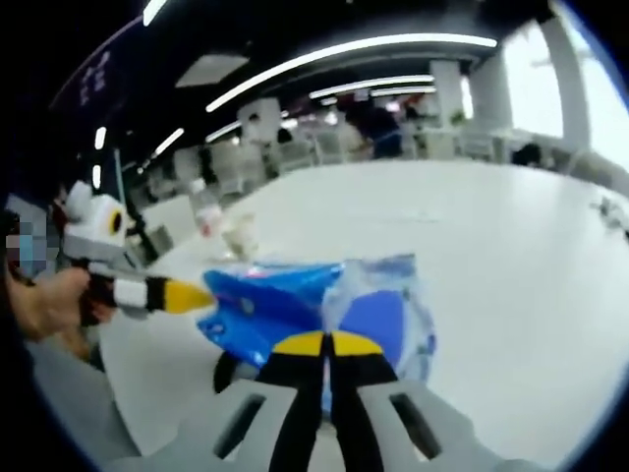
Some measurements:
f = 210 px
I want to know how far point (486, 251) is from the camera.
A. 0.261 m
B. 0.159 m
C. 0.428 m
A
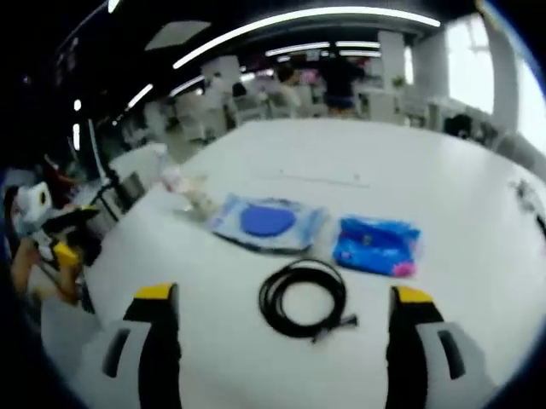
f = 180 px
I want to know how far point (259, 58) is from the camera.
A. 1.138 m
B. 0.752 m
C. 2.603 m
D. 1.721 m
C
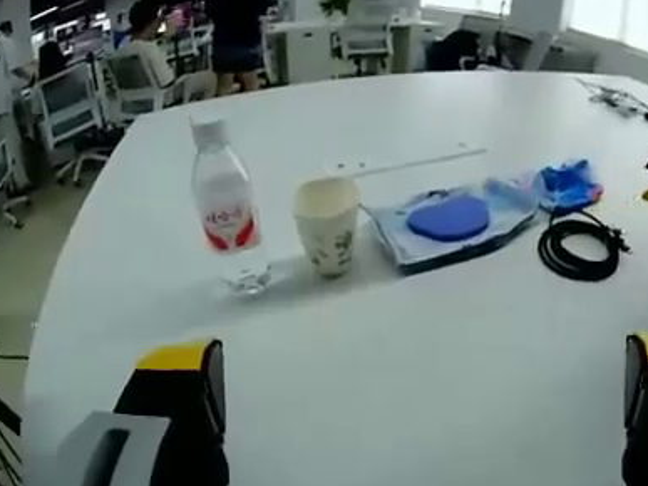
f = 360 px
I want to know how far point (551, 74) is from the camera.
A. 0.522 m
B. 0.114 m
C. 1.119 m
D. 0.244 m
C
